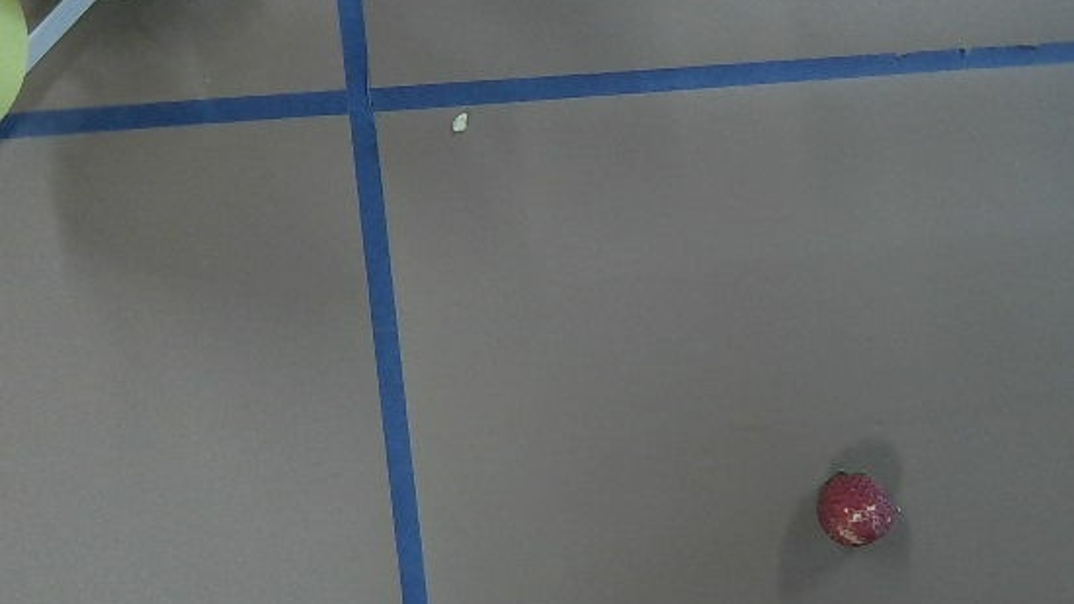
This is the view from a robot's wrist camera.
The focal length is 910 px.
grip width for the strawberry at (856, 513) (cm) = 3.1
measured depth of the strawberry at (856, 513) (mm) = 370
